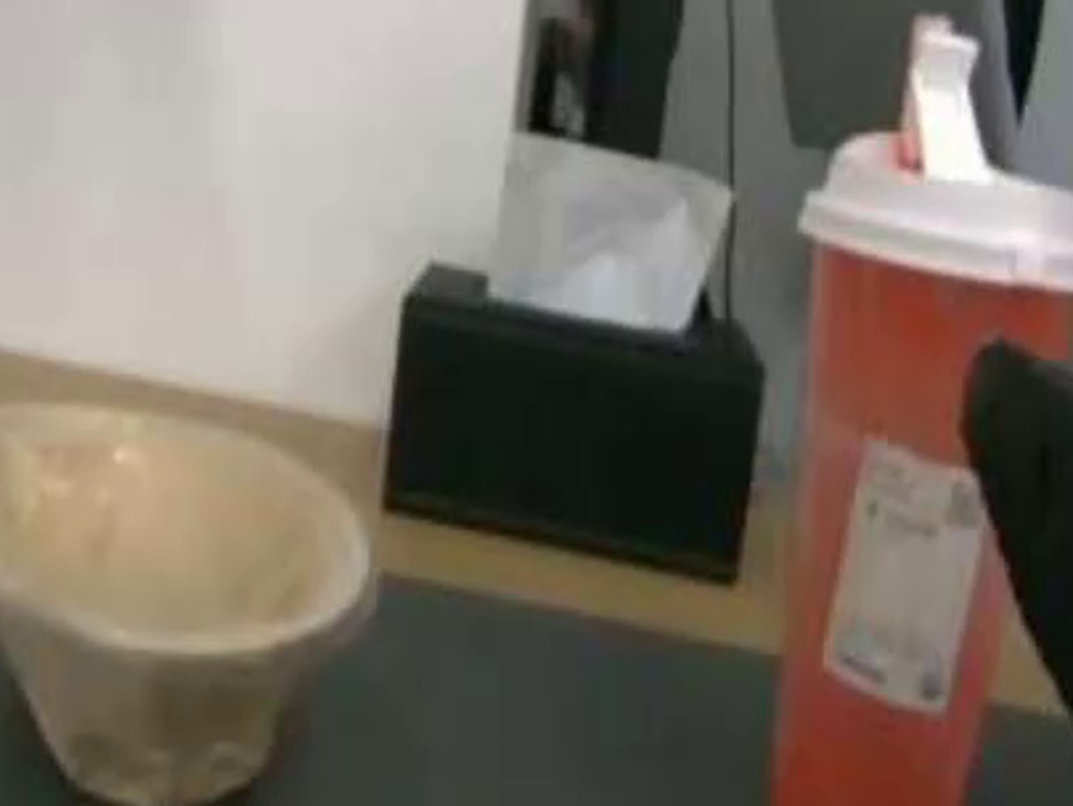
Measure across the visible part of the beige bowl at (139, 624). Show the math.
True span ≈ 14.5 cm
Opposite edges: (91, 794), (197, 424)
Apparent span = sqrt((197 - 91)^2 + (794 - 424)^2) = 385 px
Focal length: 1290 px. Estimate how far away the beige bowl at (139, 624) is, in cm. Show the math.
Depth = focal length * true span / apparent span = 1290 * 14.5 / 385 = 48.6 cm
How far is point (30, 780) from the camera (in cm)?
43.1
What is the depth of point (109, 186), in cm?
89.3
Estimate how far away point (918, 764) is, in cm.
39.6
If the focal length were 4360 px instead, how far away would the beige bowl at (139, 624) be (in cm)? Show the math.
Depth = focal length * true span / apparent span = 4360 * 14.5 / 385 = 164.2 cm
